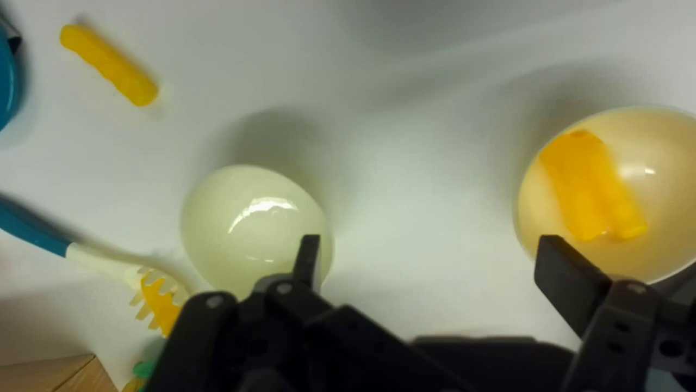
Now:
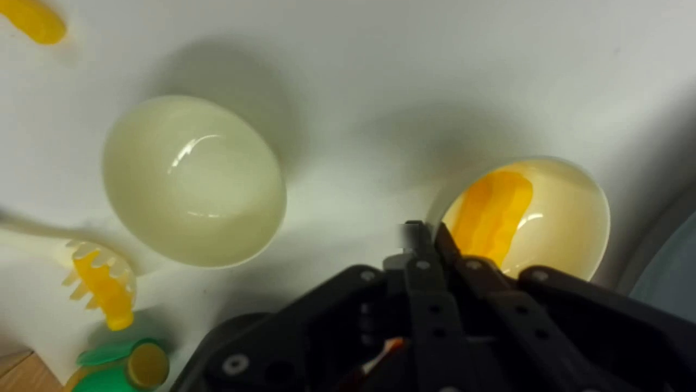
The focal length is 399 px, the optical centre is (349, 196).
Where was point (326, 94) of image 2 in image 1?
[377, 165]
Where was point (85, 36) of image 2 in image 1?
[174, 101]
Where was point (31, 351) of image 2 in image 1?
[94, 356]
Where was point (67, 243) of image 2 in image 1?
[138, 269]
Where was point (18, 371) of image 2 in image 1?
[83, 373]
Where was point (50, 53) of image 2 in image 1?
[143, 112]
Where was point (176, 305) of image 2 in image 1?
hidden
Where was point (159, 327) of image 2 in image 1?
hidden
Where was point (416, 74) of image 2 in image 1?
[461, 155]
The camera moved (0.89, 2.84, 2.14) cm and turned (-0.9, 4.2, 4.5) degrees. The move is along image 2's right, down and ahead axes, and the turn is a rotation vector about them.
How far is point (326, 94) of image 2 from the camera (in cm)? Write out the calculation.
In image 1: (377, 165)
Lens distortion: small
With the camera's turn undone = (377, 165) rotated by (0.9, -4.2, -4.5) degrees = (345, 158)
Parallax in y = 158 - 94 = 64 px
Pixels from centre = 158 - 196 = -38 px
Depth = (focal length * move down - pixels from centre * move ahead) / parallax = (399 * 2.84 - (-38) * 2.14) / 64 = (1133.16 - (-81.32)) / 64 = 1214.48 / 64 = 19.0 cm
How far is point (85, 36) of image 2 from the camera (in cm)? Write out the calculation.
In image 1: (174, 101)
Lens distortion: small
With the camera's turn undone = (174, 101) rotated by (0.9, -4.2, -4.5) degrees = (130, 107)
Parallax in y = 107 - 36 = 71 px
Pixels from centre = 107 - 196 = -89 px
Depth = (focal length * move down - pixels from centre * move ahead) / parallax = (399 * 2.84 - (-89) * 2.14) / 71 = (1133.16 - (-190.46)) / 71 = 1323.62 / 71 = 18.6 cm
